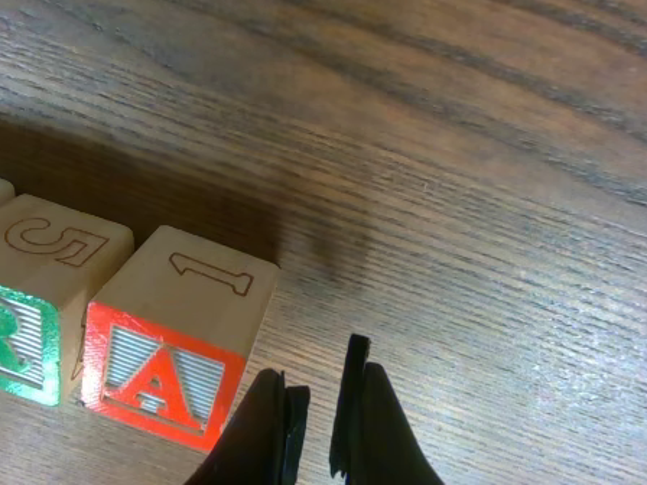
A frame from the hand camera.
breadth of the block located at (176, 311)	1.2 inches
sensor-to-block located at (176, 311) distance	3.5 inches
